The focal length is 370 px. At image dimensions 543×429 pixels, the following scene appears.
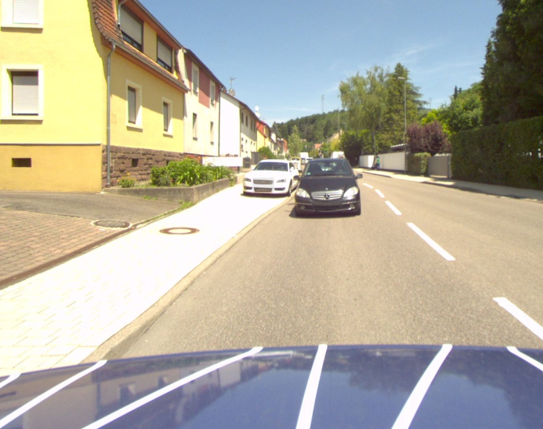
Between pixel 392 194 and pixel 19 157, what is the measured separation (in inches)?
519

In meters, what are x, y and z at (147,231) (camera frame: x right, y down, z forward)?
(-2.60, 0.31, 8.63)

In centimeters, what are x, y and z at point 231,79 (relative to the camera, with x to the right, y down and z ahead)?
(-418, -1491, 3990)

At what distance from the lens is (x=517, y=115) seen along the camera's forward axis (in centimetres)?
1546

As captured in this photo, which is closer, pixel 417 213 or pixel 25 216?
pixel 25 216

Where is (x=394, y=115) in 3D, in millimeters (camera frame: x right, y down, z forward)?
(13905, -11056, 38744)

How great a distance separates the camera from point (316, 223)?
31.3ft

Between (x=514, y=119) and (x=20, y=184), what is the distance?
1913cm

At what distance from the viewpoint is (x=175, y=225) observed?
369 inches

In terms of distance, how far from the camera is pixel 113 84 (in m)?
12.6

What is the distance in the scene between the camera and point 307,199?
31.9ft

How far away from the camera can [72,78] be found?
11.9 metres

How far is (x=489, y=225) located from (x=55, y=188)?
40.5ft

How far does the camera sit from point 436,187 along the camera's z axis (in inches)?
713

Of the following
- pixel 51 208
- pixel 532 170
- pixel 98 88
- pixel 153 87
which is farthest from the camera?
pixel 153 87

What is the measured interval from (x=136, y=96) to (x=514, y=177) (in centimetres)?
1562

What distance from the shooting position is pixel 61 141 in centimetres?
1220

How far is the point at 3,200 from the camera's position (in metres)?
10.9

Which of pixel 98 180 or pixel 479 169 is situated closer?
pixel 98 180

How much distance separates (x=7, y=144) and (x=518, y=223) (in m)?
14.7

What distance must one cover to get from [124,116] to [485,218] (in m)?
12.1

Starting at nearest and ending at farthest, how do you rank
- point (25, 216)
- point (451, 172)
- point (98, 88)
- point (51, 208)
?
point (25, 216) < point (51, 208) < point (98, 88) < point (451, 172)

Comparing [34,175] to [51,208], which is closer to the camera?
[51,208]
